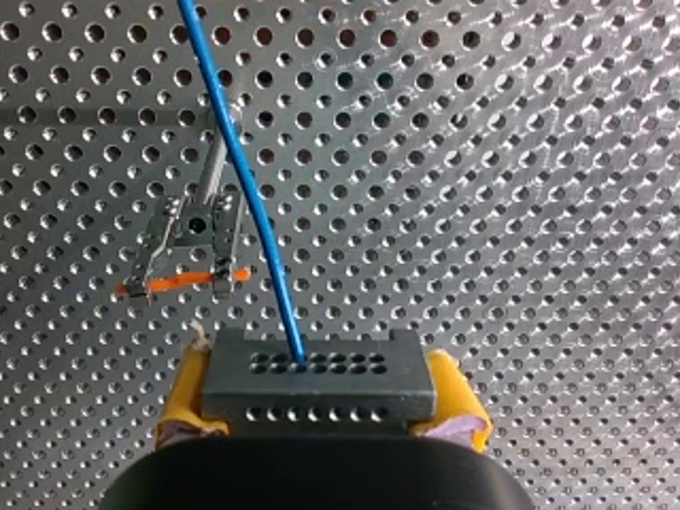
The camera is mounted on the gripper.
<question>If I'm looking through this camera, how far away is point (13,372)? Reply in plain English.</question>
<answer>The range from the camera to point (13,372) is 39.7 cm.</answer>
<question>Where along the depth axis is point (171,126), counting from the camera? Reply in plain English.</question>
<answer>From where the picture was taken, point (171,126) is about 32.8 cm away.</answer>
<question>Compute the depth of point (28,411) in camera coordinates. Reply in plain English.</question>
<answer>In this image, the depth of point (28,411) is roughly 41.8 cm.</answer>
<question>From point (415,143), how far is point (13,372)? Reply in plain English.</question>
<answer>Measured point to point, point (415,143) and point (13,372) are 28.6 cm apart.</answer>
